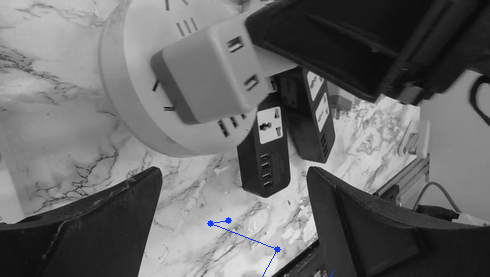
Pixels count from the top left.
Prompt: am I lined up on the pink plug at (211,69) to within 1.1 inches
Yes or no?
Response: No

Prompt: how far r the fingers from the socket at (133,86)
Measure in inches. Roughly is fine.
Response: 3 inches

